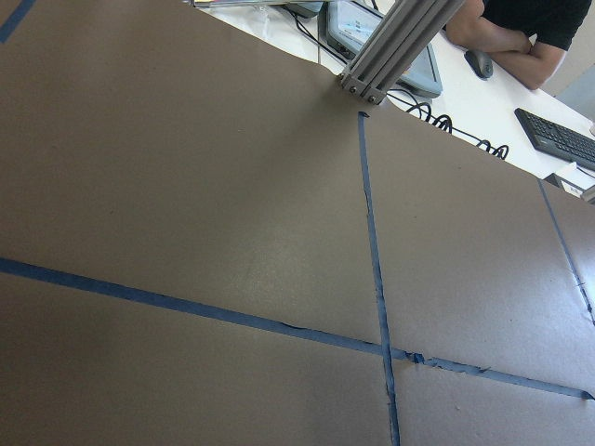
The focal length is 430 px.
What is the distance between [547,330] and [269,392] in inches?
16.10

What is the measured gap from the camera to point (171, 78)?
458mm

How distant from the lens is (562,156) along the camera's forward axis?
46.68 inches

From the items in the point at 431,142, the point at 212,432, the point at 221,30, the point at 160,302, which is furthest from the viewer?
the point at 431,142

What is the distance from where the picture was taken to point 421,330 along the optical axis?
0.445 m

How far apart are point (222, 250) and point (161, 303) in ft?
0.241

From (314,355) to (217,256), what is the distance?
118mm

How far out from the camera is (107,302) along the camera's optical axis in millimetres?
308

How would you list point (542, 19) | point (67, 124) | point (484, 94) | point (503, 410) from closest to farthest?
point (67, 124) → point (503, 410) → point (484, 94) → point (542, 19)

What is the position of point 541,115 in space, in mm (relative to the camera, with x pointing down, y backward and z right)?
(-330, -1294, 730)

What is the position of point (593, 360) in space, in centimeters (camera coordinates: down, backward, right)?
(17.9, -57.0, 39.2)

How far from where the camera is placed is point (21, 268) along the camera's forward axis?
0.292 m

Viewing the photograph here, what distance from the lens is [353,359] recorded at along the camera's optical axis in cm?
38.6

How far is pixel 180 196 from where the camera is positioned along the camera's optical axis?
38.6 centimetres

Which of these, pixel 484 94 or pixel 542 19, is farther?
pixel 542 19

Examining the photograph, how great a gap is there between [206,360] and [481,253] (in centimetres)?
40.3

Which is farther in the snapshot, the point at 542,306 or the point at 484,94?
the point at 484,94

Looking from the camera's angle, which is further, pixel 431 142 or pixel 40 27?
pixel 431 142

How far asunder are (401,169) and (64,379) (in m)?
0.456

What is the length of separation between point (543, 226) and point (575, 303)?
13.6 cm

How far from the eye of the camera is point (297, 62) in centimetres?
59.2

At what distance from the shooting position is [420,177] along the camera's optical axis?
0.596 meters

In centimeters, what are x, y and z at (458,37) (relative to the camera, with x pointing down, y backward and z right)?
(-54.0, -123.9, 46.1)
